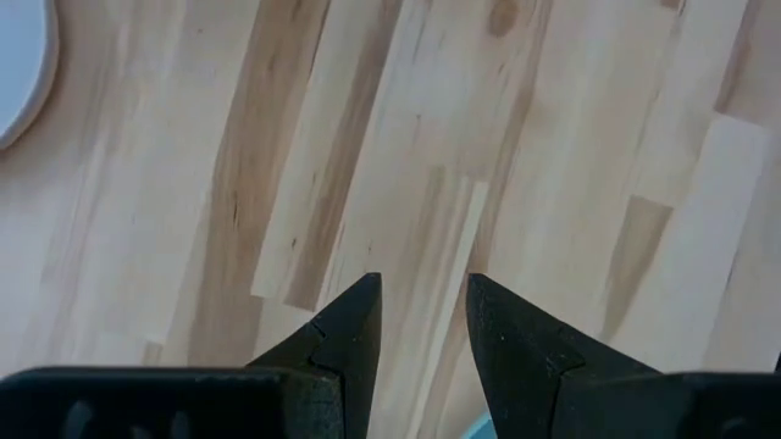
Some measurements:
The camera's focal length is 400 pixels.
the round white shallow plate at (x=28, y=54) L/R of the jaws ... left
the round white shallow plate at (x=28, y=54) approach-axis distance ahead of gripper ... 17 cm
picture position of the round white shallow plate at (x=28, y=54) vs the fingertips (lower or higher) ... higher
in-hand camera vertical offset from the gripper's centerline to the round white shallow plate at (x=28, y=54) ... up 7 cm
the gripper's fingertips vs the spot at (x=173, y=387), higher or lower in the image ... higher
